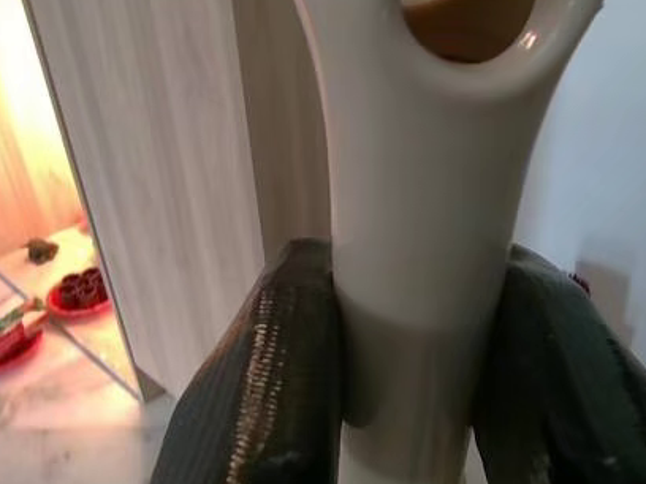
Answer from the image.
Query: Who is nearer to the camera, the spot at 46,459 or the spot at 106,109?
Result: spot at 106,109
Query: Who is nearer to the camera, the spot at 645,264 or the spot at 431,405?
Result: spot at 431,405
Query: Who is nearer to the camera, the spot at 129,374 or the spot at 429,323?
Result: spot at 429,323
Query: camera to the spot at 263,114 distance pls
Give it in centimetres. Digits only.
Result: 57.2
